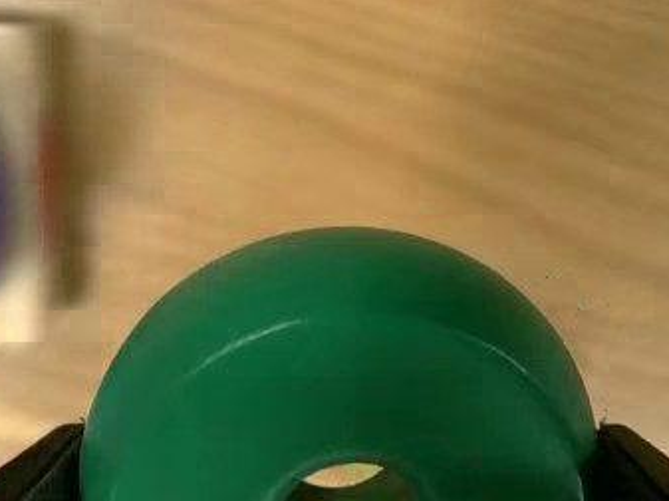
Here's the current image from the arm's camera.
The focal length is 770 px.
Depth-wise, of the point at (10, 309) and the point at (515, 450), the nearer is the point at (515, 450).
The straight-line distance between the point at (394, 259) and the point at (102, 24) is 143 millimeters.
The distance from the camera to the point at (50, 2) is 194 millimeters.
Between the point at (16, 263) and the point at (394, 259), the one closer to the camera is the point at (394, 259).
